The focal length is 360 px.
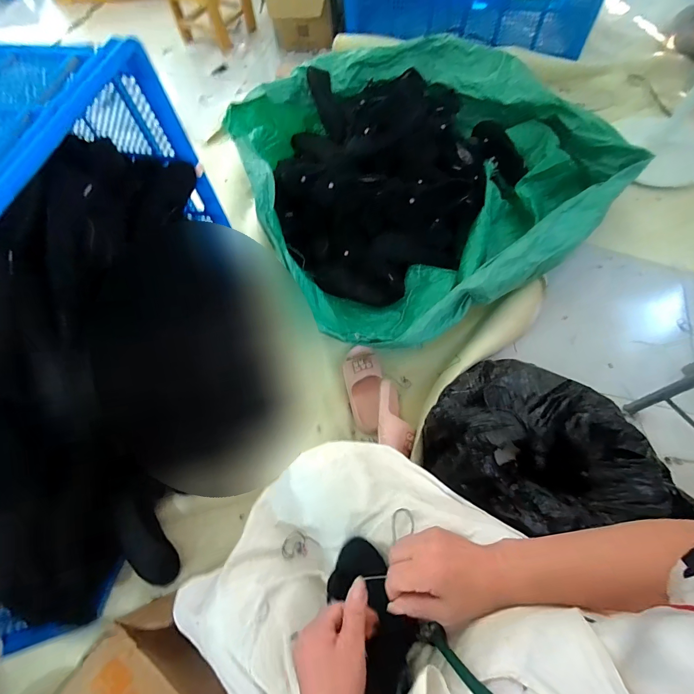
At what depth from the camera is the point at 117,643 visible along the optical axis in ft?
1.877

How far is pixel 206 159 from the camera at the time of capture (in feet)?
4.938

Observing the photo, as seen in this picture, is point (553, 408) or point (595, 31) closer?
point (553, 408)

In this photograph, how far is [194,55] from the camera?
189.7 cm

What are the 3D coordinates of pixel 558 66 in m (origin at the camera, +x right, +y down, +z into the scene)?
(0.884, -1.170, 1.516)

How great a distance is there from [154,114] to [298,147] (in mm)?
682

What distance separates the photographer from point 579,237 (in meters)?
1.118

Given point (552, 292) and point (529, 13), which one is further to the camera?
point (529, 13)

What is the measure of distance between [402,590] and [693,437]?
95.2 centimetres

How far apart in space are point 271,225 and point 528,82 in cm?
106.6

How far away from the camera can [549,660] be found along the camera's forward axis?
23.9 centimetres

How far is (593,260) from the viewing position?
1113 millimetres

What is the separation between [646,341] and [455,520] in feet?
3.025

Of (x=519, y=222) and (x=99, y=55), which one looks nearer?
(x=99, y=55)

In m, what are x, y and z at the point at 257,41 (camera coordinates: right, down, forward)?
(-0.478, -1.637, 1.946)

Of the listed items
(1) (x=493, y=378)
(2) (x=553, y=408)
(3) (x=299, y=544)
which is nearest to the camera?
(3) (x=299, y=544)

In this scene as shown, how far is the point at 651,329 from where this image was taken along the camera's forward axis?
1053 mm

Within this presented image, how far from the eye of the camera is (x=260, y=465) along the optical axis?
3.139ft

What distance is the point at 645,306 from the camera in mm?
1106

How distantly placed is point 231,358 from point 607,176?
1350mm

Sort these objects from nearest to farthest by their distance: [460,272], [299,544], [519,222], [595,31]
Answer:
1. [299,544]
2. [460,272]
3. [519,222]
4. [595,31]

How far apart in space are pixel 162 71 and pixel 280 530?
2.372m

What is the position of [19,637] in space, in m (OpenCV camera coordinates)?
(-0.605, 0.536, 0.672)
